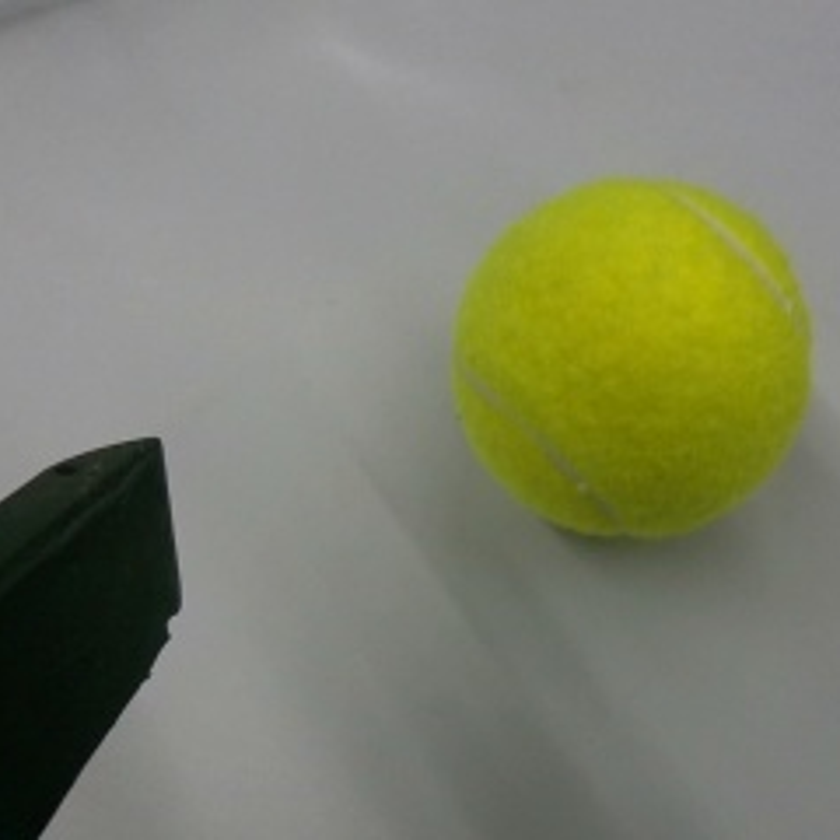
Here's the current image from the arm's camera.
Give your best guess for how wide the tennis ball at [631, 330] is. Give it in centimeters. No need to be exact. 6 centimetres.
